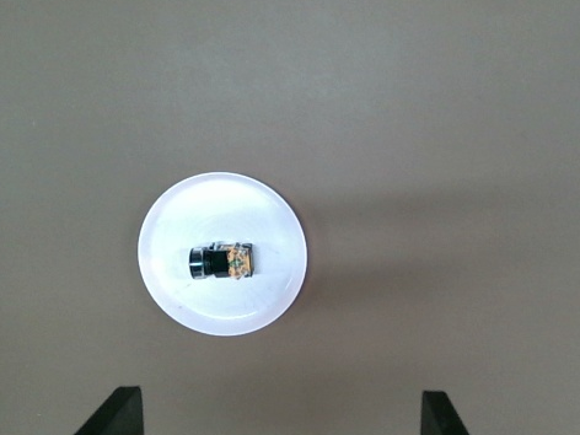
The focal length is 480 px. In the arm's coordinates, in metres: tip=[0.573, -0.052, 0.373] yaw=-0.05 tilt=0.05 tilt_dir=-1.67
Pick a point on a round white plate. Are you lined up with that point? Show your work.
Round white plate: at (211, 208)
Where the gripper would land: (305, 227)
Error right in the picture ~ -0.102 m
Error up in the picture ~ 0.024 m
Picture right, in the arm's axes = (cos(yaw), sin(yaw)) = (cos(-0.05), sin(-0.05)) = (0.999, -0.050)
Picture up, in the arm's axes = (-sin(yaw), cos(yaw)) = (0.050, 0.999)
Move = error right * picture right + error up * picture up = -0.102 * (0.999, -0.050) + 0.024 * (0.050, 0.999) = (-0.101, 0.029) m
New position = tip + move = (0.573, -0.052) + (-0.101, 0.029) = (0.472, -0.023) m
Distance to move = sqrt((-0.101)**2 + 0.029**2) = 0.105 m
Lined up (within 0.02 m)? 0.105 >= 0.02, so no
